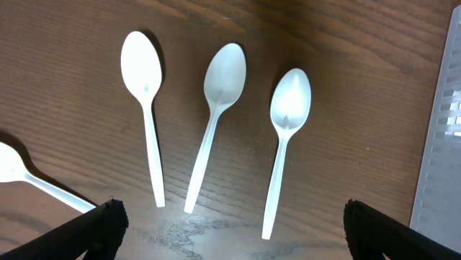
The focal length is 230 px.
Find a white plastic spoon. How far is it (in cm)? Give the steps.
Location: (140, 61)
Edges: (134, 31), (163, 205)
Span in the image = √((163 - 134)² + (205 - 31)²) = 176 px
Actual span ≈ 17.1 cm
Distance from the camera = focal length × actual span / span in the image = 230 × 17.1 / 176 = 22.3 cm
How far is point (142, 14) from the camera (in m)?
0.231
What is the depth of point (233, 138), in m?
0.233
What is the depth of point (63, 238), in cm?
6.3
